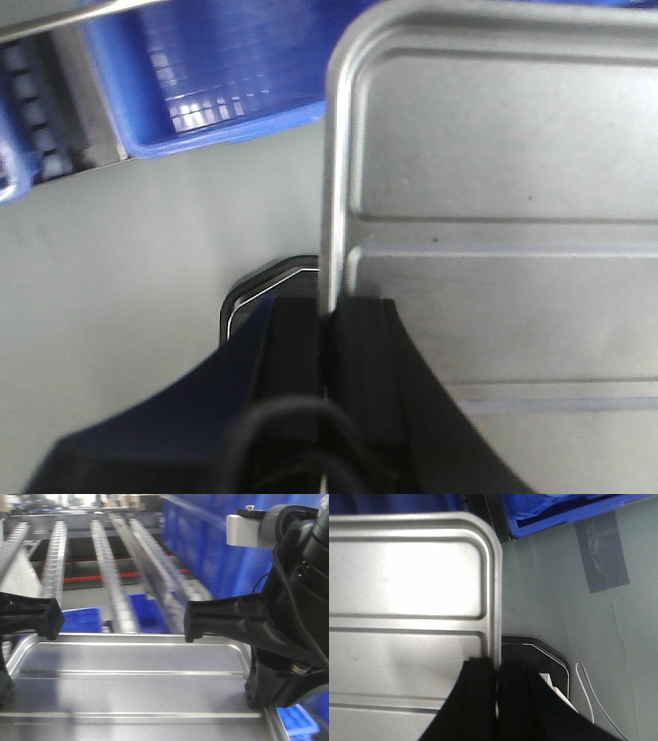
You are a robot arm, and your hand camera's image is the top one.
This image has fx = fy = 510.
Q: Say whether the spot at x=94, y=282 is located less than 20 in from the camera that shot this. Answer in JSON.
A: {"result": false}
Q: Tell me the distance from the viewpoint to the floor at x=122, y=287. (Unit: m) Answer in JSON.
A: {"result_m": 0.896}
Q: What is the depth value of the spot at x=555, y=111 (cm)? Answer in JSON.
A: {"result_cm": 11.6}
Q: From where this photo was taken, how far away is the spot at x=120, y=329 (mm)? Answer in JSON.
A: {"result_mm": 905}
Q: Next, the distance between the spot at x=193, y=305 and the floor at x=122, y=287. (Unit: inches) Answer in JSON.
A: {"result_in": 5.0}
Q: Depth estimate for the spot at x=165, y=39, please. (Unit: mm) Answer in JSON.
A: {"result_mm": 737}
